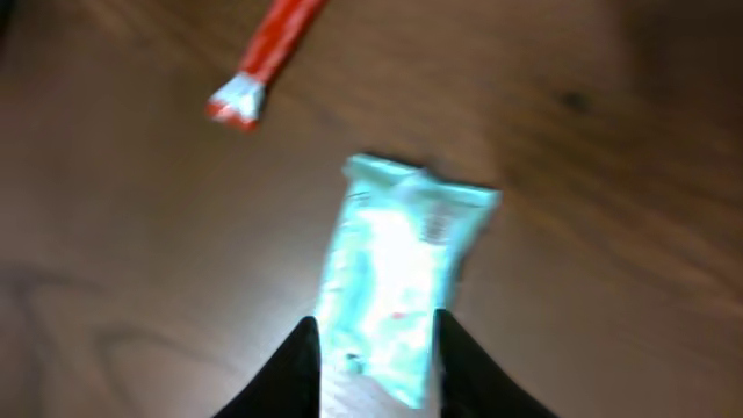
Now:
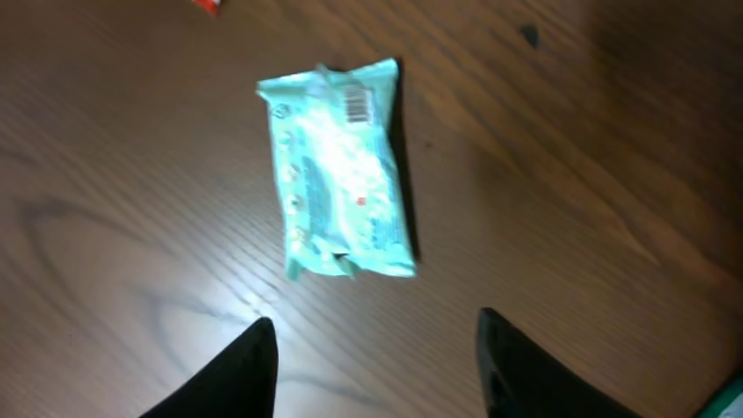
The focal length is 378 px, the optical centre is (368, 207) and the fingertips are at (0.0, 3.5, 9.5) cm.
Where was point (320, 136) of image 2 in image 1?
[386, 239]
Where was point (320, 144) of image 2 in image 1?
[382, 247]
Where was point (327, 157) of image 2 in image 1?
[383, 262]
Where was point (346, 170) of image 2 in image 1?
[397, 282]
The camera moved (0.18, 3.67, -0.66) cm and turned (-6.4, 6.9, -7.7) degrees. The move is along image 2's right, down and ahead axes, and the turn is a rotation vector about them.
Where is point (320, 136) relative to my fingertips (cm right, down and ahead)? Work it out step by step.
Match in image 1: (386, 239)
Lens distortion: small
Without the rotation = (386, 239) rotated by (6.4, -6.9, 7.7) degrees = (339, 196)
Parallax in y = 196 − 136 = 60 px
Pixels from centre = 196 − 207 = -11 px
Depth = (focal length × move down − pixels from centre × move ahead) / parallax = (378 × 3.67 − (-11) × (-0.66)) / 60 = (1387.26 − 7.26) / 60 = 1380 / 60 = 23.0 cm
Right of the camera = (x − centre x) × depth / focal length = (320 − 368) × 23.0 / 378 = -2.9 cm
Down from the camera = (y − centre y) × depth / focal length = (136 − 207) × 23.0 / 378 = -4.3 cm
Offset = (right, down, depth) − fingertips = (-2.9, -4.3, 23.0) − (0.0, 3.5, 9.5) = (-2.9, -7.8, 13.5) cm
Between the fingers? no
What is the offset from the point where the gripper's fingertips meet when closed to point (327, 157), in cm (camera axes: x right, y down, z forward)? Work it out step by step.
Match in image 1: (383, 262)
Lens distortion: small
Without the rotation = (383, 262) rotated by (6.4, -6.9, 7.7) degrees = (333, 218)
Parallax in y = 218 − 157 = 61 px
Pixels from centre = 218 − 207 = 11 px
Depth = (focal length × move down − pixels from centre × move ahead) / parallax = (378 × 3.67 − 11 × (-0.66)) / 61 = (1387.26 − (-7.26)) / 61 = 1394.52 / 61 = 22.9 cm
Right of the camera = (x − centre x) × depth / focal length = (327 − 368) × 22.9 / 378 = -2.5 cm
Down from the camera = (y − centre y) × depth / focal length = (157 − 207) × 22.9 / 378 = -3.0 cm
Offset = (right, down, depth) − fingertips = (-2.5, -3.0, 22.9) − (0.0, 3.5, 9.5) = (-2.5, -6.5, 13.4) cm
Between the fingers? no
